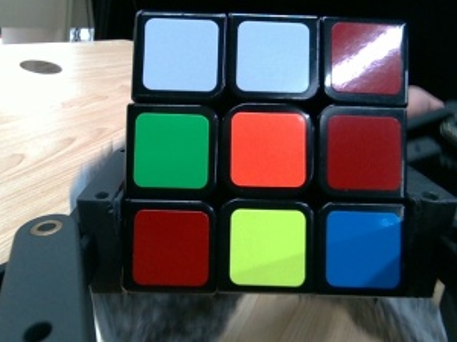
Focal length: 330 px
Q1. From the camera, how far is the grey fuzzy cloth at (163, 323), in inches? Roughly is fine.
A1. 7

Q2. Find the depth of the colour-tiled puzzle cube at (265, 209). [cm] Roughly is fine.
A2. 7

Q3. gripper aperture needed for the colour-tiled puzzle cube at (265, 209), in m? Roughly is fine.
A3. 0.06

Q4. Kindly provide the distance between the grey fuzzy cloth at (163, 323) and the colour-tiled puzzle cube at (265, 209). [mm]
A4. 135

